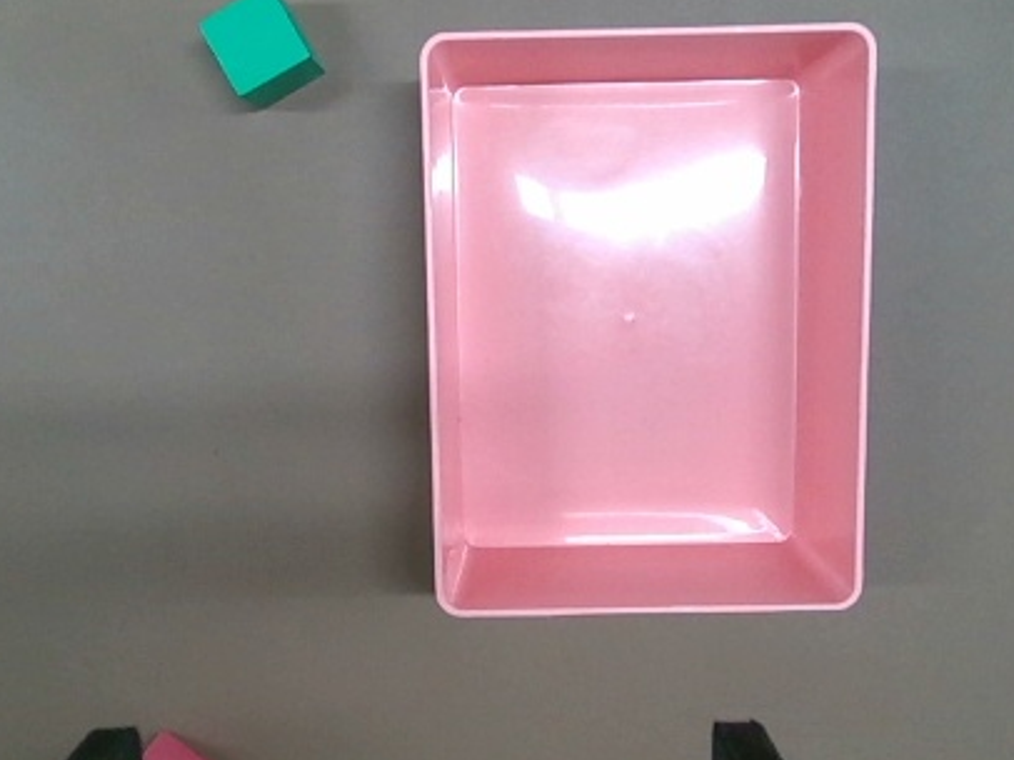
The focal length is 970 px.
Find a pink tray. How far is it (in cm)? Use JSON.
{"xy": [650, 193], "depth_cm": 61.1}
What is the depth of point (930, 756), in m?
0.658
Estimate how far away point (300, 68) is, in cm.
57.8
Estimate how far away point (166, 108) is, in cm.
61.3
